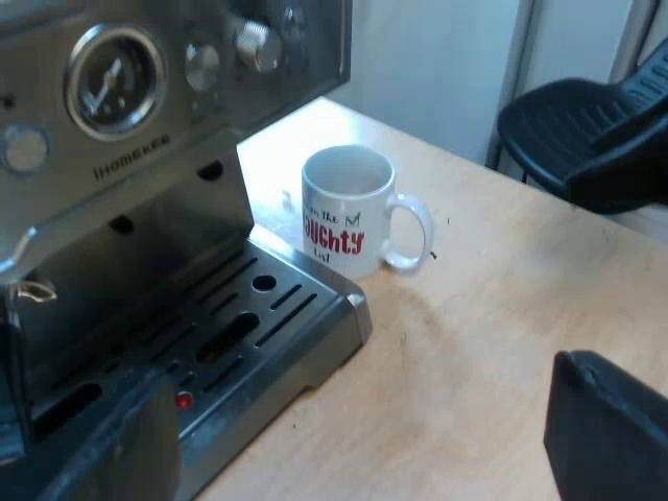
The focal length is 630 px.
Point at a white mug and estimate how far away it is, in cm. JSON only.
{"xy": [346, 211], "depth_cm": 51.7}
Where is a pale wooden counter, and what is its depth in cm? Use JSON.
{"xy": [480, 344], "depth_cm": 52.5}
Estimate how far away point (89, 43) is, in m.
0.231
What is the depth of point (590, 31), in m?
1.168
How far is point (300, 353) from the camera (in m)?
0.444
